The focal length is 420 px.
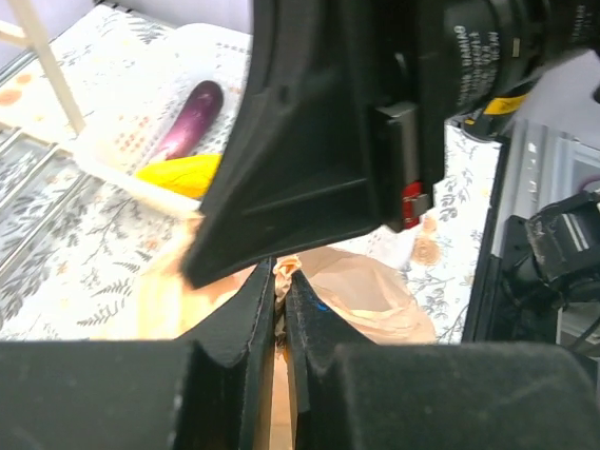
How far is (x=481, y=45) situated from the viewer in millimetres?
144

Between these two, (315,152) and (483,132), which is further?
(483,132)

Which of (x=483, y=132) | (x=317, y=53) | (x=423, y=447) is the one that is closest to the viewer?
(x=423, y=447)

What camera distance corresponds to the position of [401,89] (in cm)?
13.9

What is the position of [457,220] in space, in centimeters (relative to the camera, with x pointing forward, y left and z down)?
(53.1, -19.9, -0.5)

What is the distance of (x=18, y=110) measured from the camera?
1.813ft

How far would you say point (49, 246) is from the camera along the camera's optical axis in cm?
45.2

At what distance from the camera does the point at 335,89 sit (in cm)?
13.5

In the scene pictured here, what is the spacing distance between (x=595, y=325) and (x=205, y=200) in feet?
1.55

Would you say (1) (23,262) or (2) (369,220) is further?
(1) (23,262)

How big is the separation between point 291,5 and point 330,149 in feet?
0.16

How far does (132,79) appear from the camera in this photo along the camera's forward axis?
45.6 cm

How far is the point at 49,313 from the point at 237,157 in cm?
37.3

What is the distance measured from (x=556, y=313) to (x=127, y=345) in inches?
21.01

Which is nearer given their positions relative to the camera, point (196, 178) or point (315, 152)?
point (315, 152)

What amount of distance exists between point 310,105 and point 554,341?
0.45 metres

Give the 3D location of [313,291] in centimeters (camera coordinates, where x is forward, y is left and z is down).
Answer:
(11.2, -0.4, 1.8)

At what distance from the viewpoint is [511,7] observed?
0.15 metres

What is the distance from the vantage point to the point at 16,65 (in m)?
0.60

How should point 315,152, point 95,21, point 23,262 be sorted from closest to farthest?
point 315,152 → point 23,262 → point 95,21

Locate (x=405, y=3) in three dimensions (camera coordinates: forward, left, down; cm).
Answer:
(11.9, -3.0, -6.4)

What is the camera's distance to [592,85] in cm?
56.4

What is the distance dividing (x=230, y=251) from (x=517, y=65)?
0.13 meters
